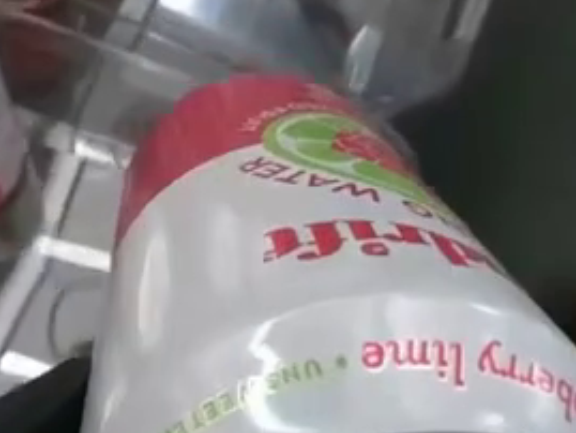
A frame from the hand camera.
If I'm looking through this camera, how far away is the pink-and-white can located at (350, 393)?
approx. 2.5 inches
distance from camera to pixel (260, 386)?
approx. 2.6 inches
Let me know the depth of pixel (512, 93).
approx. 16.5 inches
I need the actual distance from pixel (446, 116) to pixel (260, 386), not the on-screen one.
approx. 14.1 inches
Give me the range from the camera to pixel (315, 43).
approx. 15.4 inches
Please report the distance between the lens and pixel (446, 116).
approx. 15.9 inches
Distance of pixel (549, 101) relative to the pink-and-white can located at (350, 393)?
approx. 15.8 inches
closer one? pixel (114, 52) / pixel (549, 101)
pixel (114, 52)
